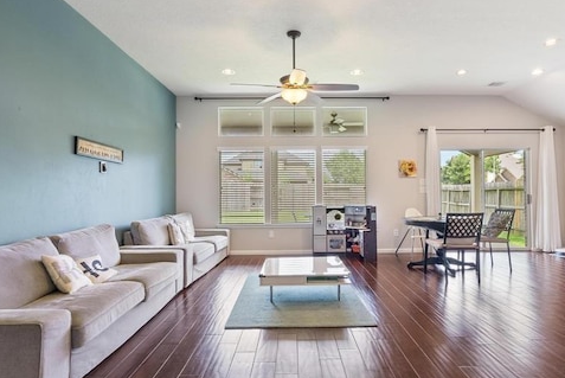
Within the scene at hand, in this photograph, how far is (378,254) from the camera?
6.16 metres

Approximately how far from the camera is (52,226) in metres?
3.19

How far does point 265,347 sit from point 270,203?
4.08 m

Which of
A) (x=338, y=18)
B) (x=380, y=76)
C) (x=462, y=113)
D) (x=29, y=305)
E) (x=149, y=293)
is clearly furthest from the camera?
(x=462, y=113)

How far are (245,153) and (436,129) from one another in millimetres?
3918

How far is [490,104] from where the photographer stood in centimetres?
621

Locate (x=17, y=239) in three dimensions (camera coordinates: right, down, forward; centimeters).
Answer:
(-223, 43, 279)

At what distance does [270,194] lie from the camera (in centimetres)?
646

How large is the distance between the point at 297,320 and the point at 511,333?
1864 mm

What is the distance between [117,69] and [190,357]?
3.80 metres

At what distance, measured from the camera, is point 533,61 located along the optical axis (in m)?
4.52

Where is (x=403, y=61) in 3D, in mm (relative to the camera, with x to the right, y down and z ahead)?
(1820, -1914, 4618)

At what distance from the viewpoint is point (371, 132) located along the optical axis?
6353mm

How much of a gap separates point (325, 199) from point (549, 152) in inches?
178

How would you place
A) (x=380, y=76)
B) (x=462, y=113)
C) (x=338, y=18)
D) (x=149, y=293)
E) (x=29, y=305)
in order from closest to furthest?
(x=29, y=305)
(x=149, y=293)
(x=338, y=18)
(x=380, y=76)
(x=462, y=113)

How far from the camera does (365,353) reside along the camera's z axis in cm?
234

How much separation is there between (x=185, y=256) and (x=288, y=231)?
8.85ft

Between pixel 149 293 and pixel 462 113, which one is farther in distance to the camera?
pixel 462 113

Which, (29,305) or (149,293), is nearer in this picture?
(29,305)

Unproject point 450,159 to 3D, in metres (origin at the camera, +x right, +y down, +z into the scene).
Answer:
(3.50, -0.61, 6.33)

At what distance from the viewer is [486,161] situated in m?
6.28

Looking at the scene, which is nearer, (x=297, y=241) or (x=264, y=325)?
(x=264, y=325)

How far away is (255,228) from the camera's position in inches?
253
